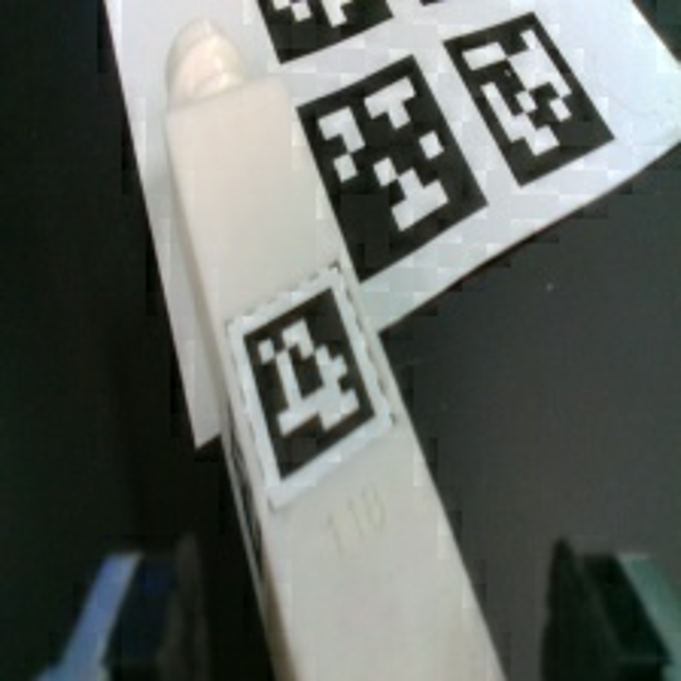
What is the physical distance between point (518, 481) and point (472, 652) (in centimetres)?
5.3

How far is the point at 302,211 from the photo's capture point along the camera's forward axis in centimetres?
11.0

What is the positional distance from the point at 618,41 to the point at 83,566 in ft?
0.731

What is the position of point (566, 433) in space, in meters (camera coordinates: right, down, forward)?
(0.061, 0.015, 0.132)

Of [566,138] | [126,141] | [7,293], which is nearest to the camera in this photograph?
[7,293]

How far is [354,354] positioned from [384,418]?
0.010m

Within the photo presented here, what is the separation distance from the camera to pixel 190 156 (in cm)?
11.2

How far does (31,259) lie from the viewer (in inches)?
5.27

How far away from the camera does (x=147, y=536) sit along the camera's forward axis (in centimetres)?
11.0

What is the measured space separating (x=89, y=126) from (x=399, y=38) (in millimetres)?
112

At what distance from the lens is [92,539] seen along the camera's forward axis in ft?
0.357

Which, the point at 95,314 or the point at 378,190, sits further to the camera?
the point at 378,190

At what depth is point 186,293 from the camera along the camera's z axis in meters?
0.135

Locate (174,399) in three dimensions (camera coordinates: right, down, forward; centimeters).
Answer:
(-4.4, 0.9, 12.3)

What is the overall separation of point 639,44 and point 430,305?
0.136 metres

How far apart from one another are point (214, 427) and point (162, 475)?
0.045 ft

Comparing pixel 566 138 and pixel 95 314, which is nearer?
pixel 95 314

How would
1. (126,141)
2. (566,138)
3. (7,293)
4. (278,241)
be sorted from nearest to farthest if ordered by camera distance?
(278,241) → (7,293) → (126,141) → (566,138)

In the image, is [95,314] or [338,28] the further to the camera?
[338,28]

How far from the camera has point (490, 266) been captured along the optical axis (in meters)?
0.151

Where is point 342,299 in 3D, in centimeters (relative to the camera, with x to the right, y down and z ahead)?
(-0.1, -0.4, 10.2)

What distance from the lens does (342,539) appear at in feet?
0.275

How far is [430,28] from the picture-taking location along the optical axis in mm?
192
